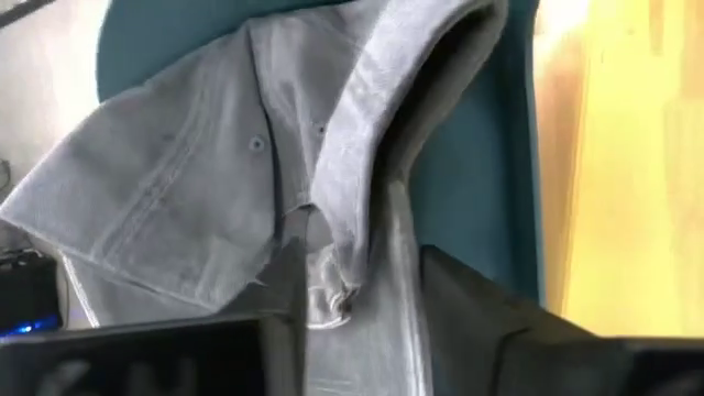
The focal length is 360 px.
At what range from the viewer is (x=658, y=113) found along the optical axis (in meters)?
0.172

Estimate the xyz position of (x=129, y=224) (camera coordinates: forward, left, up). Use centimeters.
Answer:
(14.9, 9.5, -1.0)

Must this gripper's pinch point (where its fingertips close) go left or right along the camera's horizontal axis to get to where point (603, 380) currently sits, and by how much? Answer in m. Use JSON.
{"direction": "right", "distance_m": 0.020}

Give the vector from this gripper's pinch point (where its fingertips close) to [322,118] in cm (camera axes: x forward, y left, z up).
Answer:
(5.1, 2.4, 5.6)

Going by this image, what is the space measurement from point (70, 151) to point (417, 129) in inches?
5.34

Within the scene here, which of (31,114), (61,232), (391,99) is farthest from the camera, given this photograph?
(31,114)

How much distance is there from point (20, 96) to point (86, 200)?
2.828m

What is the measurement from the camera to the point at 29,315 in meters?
2.060

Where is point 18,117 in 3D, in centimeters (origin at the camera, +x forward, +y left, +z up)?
(216.8, 206.9, 51.5)

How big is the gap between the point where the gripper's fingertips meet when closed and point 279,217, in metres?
0.084

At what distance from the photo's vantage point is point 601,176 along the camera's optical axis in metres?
0.186

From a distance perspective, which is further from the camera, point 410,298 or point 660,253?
point 660,253

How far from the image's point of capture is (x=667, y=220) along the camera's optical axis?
0.177 meters

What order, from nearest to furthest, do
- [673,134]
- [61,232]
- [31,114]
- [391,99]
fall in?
[391,99] → [61,232] → [673,134] → [31,114]

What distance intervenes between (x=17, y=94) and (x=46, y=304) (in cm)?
128.5

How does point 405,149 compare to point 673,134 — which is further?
point 673,134

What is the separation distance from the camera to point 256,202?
0.174 m

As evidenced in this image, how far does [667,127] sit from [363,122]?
16.9 centimetres

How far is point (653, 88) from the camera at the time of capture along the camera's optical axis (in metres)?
0.172

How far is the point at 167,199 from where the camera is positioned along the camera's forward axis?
0.519 ft

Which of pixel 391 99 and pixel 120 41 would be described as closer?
pixel 391 99

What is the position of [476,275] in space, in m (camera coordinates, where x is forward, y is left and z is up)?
(0.084, -0.029, -0.018)

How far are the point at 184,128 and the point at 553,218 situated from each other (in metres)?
0.198

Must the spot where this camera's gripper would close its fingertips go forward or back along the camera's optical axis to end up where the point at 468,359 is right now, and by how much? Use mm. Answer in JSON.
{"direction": "back", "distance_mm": 37}

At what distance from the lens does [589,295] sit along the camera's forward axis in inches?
7.77

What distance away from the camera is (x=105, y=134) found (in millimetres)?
147

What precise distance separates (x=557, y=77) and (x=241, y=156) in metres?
0.169
